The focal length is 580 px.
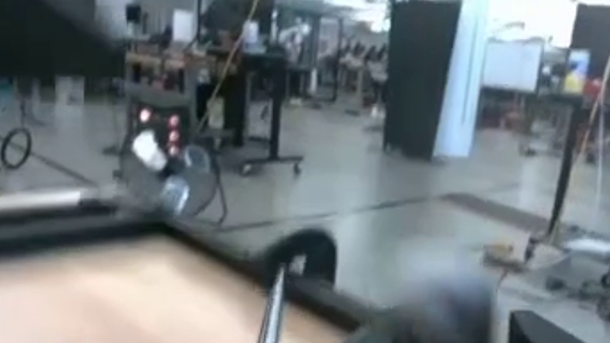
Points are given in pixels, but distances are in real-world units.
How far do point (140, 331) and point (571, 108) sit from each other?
3.065 metres

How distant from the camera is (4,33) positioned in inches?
4.10

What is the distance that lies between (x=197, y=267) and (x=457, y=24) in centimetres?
455.5

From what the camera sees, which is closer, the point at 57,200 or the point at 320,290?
the point at 320,290

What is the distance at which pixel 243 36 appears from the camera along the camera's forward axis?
4.464 meters

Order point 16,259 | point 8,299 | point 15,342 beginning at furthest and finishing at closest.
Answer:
point 16,259, point 8,299, point 15,342

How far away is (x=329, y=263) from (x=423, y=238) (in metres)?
2.933

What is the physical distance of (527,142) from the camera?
14.962 ft

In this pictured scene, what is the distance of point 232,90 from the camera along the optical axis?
14.732 ft

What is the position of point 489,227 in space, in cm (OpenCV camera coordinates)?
(120.0, 36.2, 361.2)

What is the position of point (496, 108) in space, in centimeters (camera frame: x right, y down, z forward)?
(159.7, -53.0, 469.2)

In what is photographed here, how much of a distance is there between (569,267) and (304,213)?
5.246 feet

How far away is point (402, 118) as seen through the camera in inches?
192.66

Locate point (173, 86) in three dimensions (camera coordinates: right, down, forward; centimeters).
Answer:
(-90.9, -59.1, 440.7)

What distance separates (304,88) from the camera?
195.94 inches

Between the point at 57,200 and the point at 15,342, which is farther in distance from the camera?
the point at 57,200

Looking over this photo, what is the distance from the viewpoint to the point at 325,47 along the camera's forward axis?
4942 millimetres

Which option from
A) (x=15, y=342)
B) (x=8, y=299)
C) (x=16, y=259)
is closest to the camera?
(x=15, y=342)

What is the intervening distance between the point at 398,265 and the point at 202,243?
2464mm

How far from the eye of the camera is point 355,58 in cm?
491.5

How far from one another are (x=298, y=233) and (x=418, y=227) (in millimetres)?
3142

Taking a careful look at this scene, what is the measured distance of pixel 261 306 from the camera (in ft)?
1.310

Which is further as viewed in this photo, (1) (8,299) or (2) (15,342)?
(1) (8,299)
